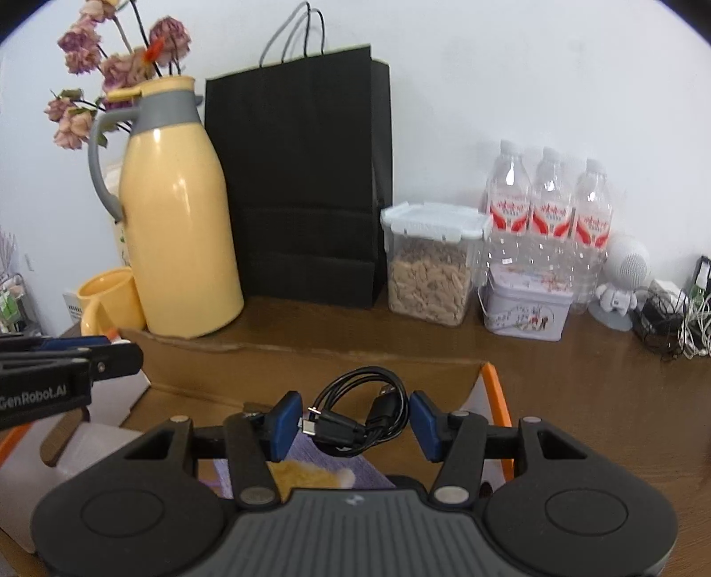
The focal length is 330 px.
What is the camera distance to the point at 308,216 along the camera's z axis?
0.395 meters

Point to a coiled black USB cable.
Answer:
(360, 413)

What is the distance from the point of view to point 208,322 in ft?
1.221

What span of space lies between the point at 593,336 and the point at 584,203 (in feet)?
0.591

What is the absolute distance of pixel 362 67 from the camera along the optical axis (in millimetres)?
277

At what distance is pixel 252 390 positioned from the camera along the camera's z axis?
262mm

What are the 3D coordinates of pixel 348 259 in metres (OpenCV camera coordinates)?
(-0.009, -0.075, 0.405)

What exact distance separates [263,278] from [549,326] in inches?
15.11

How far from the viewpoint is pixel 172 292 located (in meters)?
0.335

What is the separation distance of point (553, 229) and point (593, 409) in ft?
0.777

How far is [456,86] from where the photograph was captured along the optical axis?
1.156ft

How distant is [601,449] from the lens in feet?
0.700

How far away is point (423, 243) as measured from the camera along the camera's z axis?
13.71 inches

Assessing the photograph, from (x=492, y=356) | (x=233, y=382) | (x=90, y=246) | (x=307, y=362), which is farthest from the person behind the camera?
(x=90, y=246)

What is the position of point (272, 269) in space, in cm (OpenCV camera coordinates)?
(-11.6, -7.1, 44.2)

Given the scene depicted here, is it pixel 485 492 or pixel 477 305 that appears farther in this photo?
pixel 477 305

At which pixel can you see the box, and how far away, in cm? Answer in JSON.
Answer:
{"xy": [311, 364], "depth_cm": 23.6}

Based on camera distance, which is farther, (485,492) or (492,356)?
(492,356)

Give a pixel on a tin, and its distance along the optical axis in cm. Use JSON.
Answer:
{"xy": [525, 306], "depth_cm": 34.7}

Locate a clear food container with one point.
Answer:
(429, 266)

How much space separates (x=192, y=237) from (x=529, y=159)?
0.438 meters
